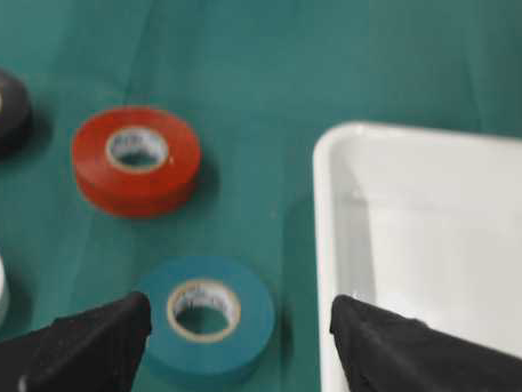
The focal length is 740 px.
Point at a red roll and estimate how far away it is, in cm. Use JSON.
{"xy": [136, 154], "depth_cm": 44.5}
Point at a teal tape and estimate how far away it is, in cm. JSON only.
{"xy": [215, 282], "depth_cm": 38.3}
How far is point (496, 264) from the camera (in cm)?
43.5
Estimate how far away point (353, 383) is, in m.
0.139
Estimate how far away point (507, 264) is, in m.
0.436
